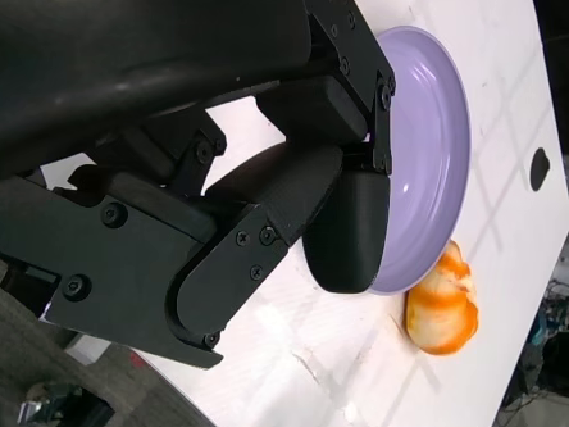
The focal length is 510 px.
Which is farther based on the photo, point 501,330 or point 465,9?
point 501,330

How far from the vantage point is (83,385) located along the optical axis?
1.08 meters

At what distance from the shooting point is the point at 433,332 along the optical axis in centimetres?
45.2

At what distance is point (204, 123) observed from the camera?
0.388ft

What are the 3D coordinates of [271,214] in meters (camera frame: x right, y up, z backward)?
(-0.003, 0.000, -0.108)

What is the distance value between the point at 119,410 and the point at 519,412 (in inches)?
92.06

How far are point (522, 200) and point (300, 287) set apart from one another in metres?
0.42

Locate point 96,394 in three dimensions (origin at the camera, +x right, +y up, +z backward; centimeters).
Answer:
(-39.1, -37.8, -109.6)

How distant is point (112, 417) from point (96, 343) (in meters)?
0.15

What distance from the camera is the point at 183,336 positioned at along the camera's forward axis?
0.10 metres

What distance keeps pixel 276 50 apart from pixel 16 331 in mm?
1040

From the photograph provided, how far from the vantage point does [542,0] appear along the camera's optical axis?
0.82 meters

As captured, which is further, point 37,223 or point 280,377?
point 280,377

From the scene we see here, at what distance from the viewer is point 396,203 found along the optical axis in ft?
1.40

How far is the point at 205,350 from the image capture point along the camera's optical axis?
0.10 metres

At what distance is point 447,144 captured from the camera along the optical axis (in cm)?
45.3

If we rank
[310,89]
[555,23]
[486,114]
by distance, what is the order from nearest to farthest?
[310,89]
[486,114]
[555,23]

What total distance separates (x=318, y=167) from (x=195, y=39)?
54 mm

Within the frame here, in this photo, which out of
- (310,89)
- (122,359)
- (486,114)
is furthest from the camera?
(122,359)

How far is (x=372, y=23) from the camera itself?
377 mm

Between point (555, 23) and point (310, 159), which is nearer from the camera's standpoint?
point (310, 159)

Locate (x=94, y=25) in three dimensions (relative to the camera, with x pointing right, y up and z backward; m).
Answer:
(-0.024, 0.024, -0.064)

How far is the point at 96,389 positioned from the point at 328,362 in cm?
85.0
